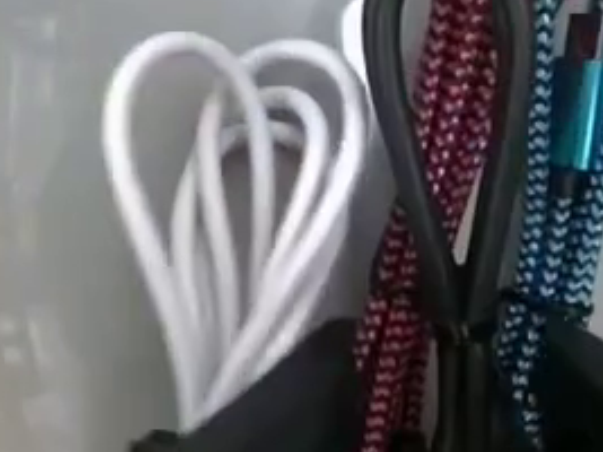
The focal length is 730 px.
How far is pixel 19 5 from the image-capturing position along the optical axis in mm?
112

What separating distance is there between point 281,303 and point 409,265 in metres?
0.02

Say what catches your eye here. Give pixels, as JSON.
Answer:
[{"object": "black cable", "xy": [446, 154]}, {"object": "white cable", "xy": [236, 200]}, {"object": "maroon cable", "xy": [439, 87]}]

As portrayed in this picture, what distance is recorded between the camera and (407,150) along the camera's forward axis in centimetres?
8.6

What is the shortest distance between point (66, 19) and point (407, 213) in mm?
61

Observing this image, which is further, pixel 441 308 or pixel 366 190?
pixel 366 190

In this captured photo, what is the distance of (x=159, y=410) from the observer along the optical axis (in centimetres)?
12.4

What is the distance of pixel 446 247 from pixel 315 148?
0.02 m

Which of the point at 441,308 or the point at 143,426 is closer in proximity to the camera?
the point at 441,308

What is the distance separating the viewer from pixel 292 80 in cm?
10.9

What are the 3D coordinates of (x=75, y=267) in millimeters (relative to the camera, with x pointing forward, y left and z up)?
(119, 35, -7)

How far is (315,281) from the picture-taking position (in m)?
0.10

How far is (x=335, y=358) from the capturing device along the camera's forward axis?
89mm

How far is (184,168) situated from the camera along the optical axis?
0.365 feet

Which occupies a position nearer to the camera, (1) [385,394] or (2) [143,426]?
(1) [385,394]

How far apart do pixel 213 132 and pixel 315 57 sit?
1.8cm

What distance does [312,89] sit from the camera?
10.8 cm

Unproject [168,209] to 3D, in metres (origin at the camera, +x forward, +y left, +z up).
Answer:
(0.115, 0.020, 0.003)
